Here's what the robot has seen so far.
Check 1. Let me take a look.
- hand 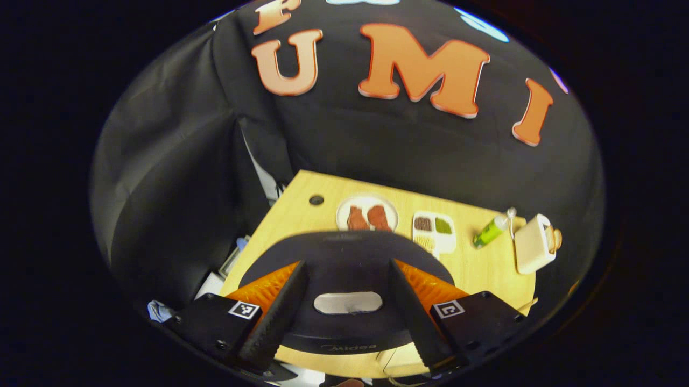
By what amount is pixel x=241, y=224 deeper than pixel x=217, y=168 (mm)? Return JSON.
{"answer_mm": 309}
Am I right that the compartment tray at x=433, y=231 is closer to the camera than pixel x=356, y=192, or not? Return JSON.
{"answer": true}
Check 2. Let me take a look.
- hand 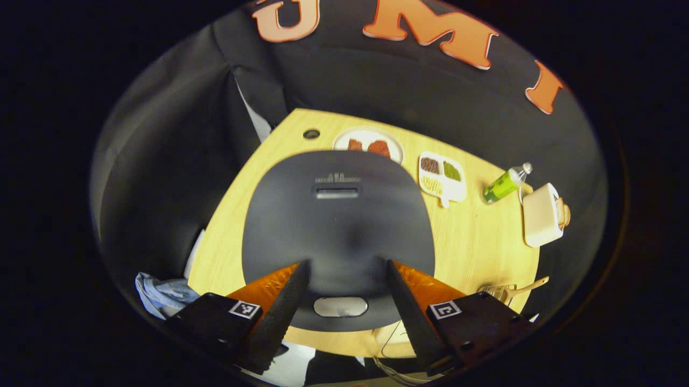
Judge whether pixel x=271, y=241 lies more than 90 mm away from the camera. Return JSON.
{"answer": true}
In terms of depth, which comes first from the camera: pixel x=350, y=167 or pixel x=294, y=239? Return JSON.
{"answer": "pixel x=294, y=239"}
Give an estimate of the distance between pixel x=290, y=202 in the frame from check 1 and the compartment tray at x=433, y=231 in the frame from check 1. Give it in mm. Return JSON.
{"answer_mm": 518}
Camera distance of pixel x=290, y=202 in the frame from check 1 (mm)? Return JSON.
{"answer_mm": 616}
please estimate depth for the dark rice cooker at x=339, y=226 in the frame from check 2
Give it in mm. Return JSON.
{"answer_mm": 173}
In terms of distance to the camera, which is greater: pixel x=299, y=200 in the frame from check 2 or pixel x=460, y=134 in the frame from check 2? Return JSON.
{"answer": "pixel x=460, y=134 in the frame from check 2"}
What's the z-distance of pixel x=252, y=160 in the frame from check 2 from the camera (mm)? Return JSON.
{"answer_mm": 459}
